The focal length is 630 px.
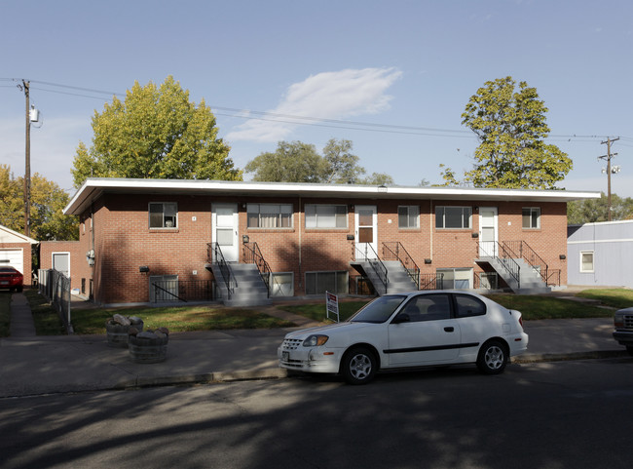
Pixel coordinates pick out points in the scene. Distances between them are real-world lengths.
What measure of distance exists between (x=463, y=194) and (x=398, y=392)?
66.4 feet

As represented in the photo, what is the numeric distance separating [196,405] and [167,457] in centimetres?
273

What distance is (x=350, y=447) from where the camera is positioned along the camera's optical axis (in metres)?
6.86

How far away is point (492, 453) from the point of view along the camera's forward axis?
21.7ft

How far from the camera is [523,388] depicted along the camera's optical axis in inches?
408

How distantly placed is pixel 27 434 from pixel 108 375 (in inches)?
152

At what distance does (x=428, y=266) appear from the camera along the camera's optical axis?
1177 inches

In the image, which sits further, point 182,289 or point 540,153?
point 540,153

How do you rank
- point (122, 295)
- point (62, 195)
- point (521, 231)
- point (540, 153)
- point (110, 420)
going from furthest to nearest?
point (62, 195) > point (540, 153) > point (521, 231) > point (122, 295) > point (110, 420)

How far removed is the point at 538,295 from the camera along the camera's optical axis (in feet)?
87.4

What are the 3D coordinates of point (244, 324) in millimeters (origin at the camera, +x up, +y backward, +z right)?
(-2607, -18469, -2083)

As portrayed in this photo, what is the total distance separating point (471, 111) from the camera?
47062mm

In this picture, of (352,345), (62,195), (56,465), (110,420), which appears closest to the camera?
(56,465)

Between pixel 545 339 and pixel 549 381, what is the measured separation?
5.54m

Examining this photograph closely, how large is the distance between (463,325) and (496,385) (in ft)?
4.32

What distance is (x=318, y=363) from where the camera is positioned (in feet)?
35.0

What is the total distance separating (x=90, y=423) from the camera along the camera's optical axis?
8.02 meters

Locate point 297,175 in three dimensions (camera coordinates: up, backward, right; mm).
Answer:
(6254, -67938, -2033)

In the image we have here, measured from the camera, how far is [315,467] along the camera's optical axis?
242 inches

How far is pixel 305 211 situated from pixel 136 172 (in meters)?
19.7

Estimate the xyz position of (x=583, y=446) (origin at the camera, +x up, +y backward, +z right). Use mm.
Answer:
(-2288, -6871, 2894)

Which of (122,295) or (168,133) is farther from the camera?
(168,133)

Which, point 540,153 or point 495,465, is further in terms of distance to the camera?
point 540,153
